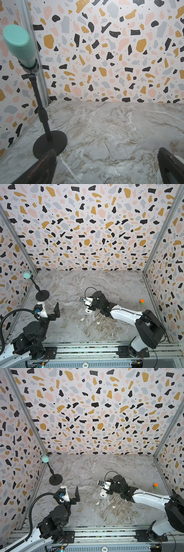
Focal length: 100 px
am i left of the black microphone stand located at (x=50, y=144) No.
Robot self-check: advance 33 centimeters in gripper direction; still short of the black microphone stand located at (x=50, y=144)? No.
